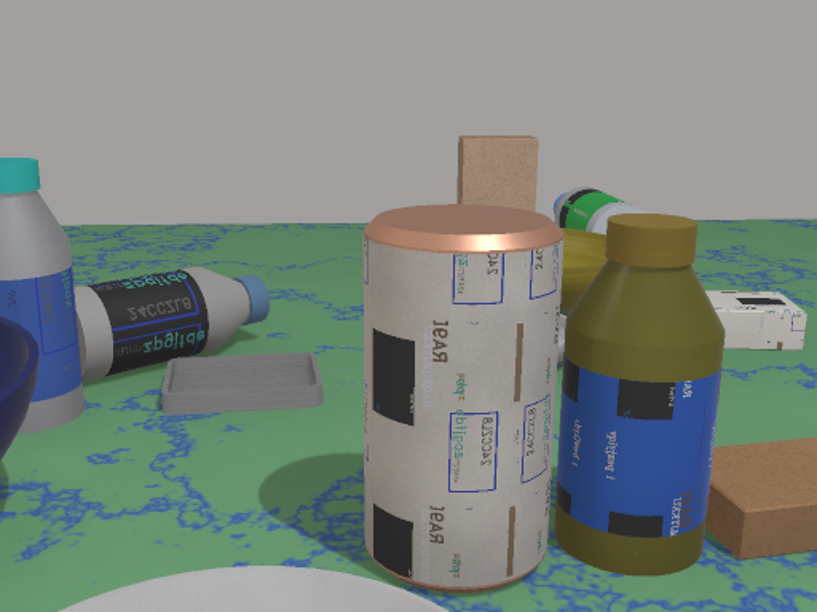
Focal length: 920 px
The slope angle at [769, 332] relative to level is 90 deg.
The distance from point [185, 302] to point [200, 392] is 7.8 centimetres.
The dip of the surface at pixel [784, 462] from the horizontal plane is 0 deg.
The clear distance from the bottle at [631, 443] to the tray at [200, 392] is 15.5 centimetres.
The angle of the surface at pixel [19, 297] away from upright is 0 deg.
